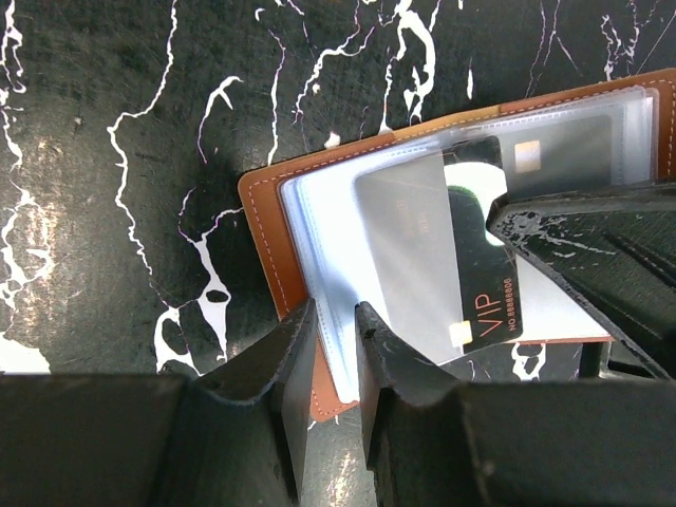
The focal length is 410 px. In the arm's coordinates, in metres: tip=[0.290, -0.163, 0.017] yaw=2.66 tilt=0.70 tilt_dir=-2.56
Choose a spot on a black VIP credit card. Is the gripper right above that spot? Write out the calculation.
Black VIP credit card: pixel (472, 164)
Where the gripper would land: (332, 308)
Offset right in the image ≈ 0.047 m
Offset up in the image ≈ 0.053 m
Image right, in the arm's axes = (cos(yaw), sin(yaw)) = (cos(2.66), sin(2.66)) = (-0.886, 0.463)
Image up, in the arm's axes = (-sin(yaw), cos(yaw)) = (-0.463, -0.886)
Move = offset right × image right + offset up × image up = 0.047 × (-0.886, 0.463) + 0.053 × (-0.463, -0.886) = (-0.066, -0.025) m
New position = tip + move = (0.290, -0.163) + (-0.066, -0.025) = (0.224, -0.188) m
Length of the move = √((-0.066)² + (-0.025)²) = 0.071 m
Lined up (within 0.02 m)? 0.071 ≥ 0.02, so no
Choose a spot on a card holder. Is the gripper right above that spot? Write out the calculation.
Card holder: pixel (259, 185)
Where the gripper would land: (332, 308)
Offset right in the image ≈ -0.025 m
Offset up in the image ≈ 0.045 m
Image right, in the arm's axes = (cos(yaw), sin(yaw)) = (cos(2.66), sin(2.66)) = (-0.886, 0.463)
Image up, in the arm's axes = (-sin(yaw), cos(yaw)) = (-0.463, -0.886)
Move = offset right × image right + offset up × image up = -0.025 × (-0.886, 0.463) + 0.045 × (-0.463, -0.886) = (0.001, -0.051) m
New position = tip + move = (0.290, -0.163) + (0.001, -0.051) = (0.291, -0.214) m
Length of the move = √(0.001² + (-0.051)²) = 0.051 m
Lined up (within 0.02 m)? 0.051 ≥ 0.02, so no
